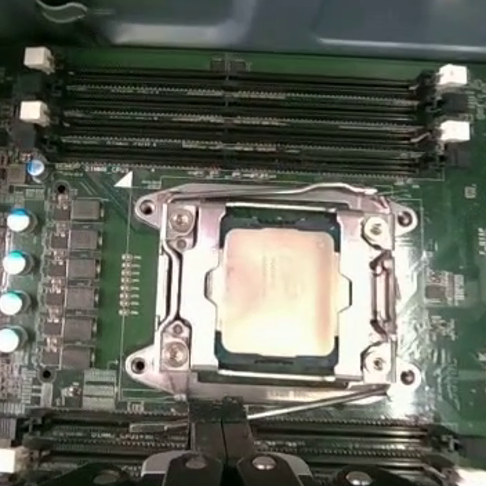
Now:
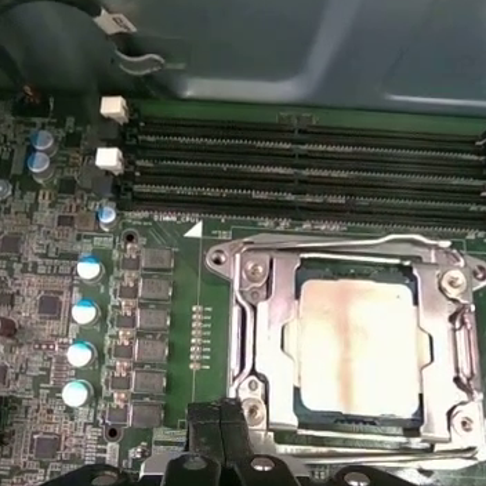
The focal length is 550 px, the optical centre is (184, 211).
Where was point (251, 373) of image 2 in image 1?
[176, 318]
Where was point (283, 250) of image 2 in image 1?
[210, 200]
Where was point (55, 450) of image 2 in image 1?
out of view
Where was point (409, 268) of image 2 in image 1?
[334, 215]
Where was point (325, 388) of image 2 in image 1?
[245, 332]
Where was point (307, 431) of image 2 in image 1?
[227, 371]
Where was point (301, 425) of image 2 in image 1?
[221, 366]
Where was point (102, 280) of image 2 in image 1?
[35, 231]
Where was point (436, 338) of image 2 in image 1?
[356, 283]
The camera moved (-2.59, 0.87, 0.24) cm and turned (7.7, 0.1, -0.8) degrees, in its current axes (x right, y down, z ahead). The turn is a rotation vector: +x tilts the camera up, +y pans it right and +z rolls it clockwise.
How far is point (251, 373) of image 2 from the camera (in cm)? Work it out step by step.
In image 1: (176, 318)
Lens distortion: small
Without the rotation = (176, 318) rotated by (-7.7, -0.1, 0.8) degrees = (173, 397)
Shift in x = 173 − 251 = -78 px
Pixels from centre = 173 − 184 = -11 px
Depth = (focal length × move right − pixels from centre × move ahead) / shift = (550 × (-2.59) − (-11) × 0.24) / (-78) = (-1424.5 − (-2.64)) / (-78) = -1421.86 / (-78) = 18.2 cm
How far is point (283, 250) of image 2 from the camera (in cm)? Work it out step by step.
In image 1: (210, 200)
Lens distortion: small
Without the rotation = (210, 200) rotated by (-7.7, -0.1, 0.8) degrees = (209, 275)
Shift in x = 209 − 283 = -74 px
Pixels from centre = 209 − 184 = 25 px
Depth = (focal length × move right − pixels from centre × move ahead) / shift = (550 × (-2.59) − 25 × 0.24) / (-74) = (-1424.5 − 6) / (-74) = -1430.5 / (-74) = 19.3 cm
